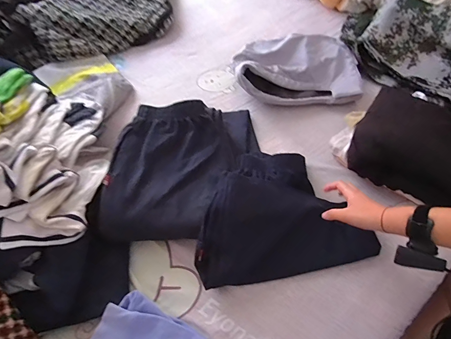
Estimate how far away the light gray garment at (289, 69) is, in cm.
81.9
